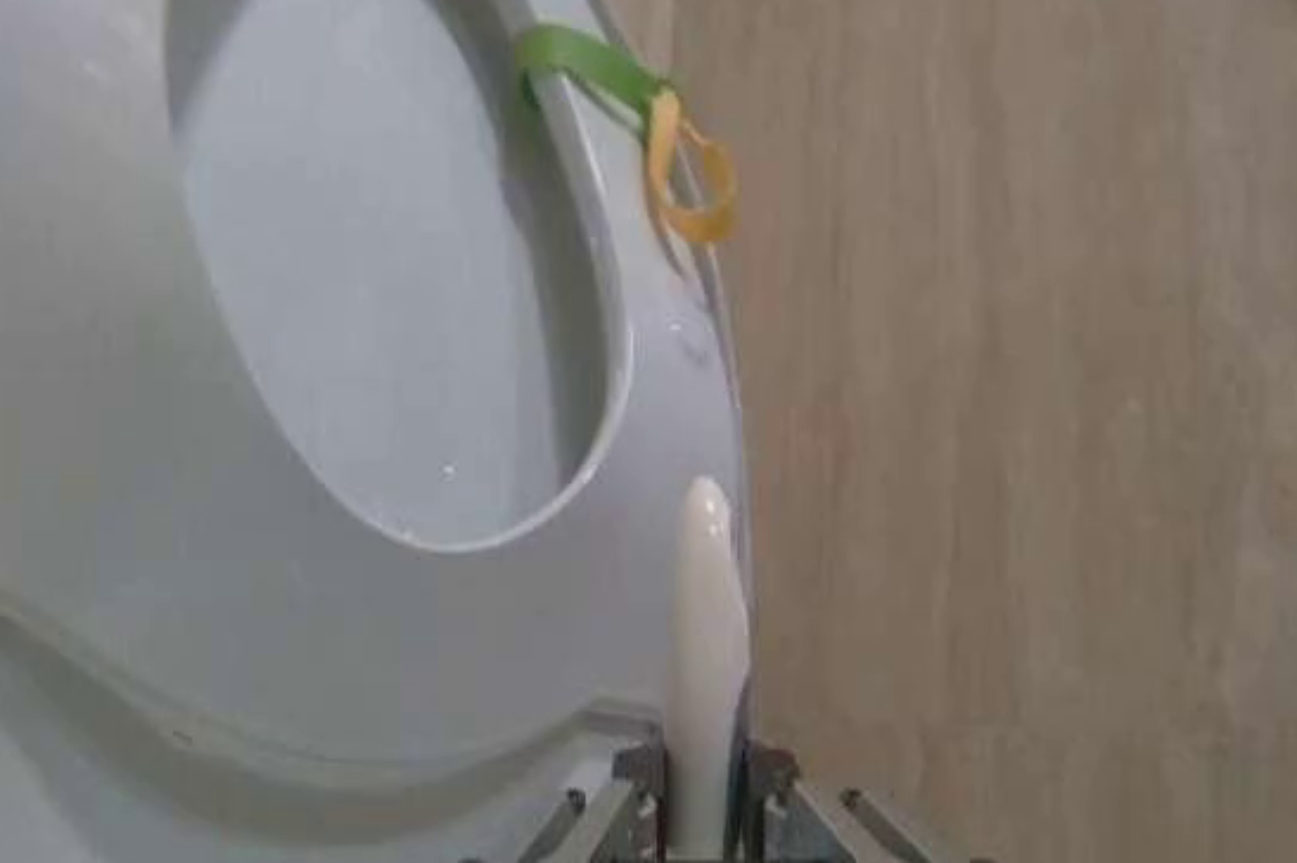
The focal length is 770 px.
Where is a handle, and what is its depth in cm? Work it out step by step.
Location: (707, 641)
Endpoints: (675, 666), (751, 671)
Span in the image = sqrt((751 - 675)**2 + (671 - 666)**2) = 76 px
Actual span ~ 1.8 cm
Distance from the camera = focal length * actual span / span in the image = 770 * 1.8 / 76 = 18.2 cm
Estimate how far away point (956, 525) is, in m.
0.669
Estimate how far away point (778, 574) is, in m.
0.787
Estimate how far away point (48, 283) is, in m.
0.219
